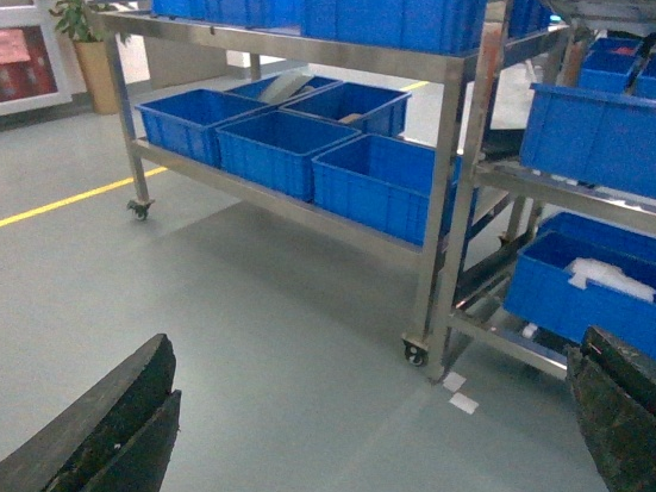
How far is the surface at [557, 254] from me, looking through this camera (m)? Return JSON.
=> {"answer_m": 1.43}
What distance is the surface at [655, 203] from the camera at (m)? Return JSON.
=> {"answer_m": 0.94}
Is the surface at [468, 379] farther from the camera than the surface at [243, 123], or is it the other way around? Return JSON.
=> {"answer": "surface at [243, 123]"}
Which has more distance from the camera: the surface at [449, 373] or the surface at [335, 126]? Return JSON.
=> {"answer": "surface at [335, 126]"}
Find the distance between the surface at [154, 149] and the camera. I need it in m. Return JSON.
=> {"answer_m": 1.99}
